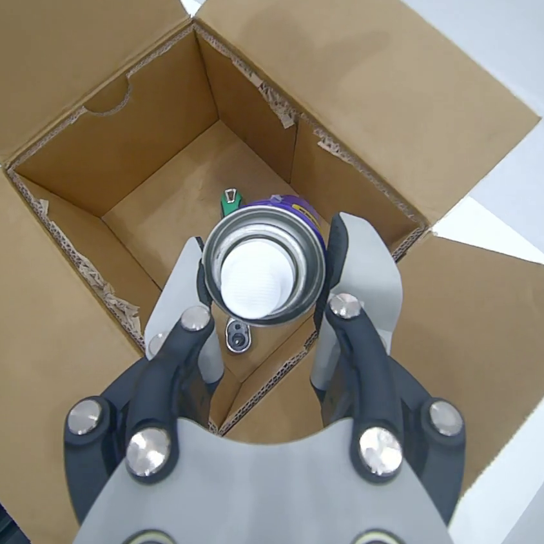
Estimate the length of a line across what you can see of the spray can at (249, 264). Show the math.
True size ≈ 4.1 cm
Edges: (205, 274), (324, 249)
Apparent size = sqrt((324 - 205)^2 + (274 - 249)^2) = 122 px
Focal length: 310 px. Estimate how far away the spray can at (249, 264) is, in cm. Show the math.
Distance from the camera = focal length * true size / apparent size = 310 * 4.1 / 122 = 10.4 cm
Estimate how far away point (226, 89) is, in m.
0.362
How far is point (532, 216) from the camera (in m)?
1.092
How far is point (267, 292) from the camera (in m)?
0.094
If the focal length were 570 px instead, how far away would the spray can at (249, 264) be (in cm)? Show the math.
Distance from the camera = focal length * true size / apparent size = 570 * 4.1 / 122 = 19.2 cm
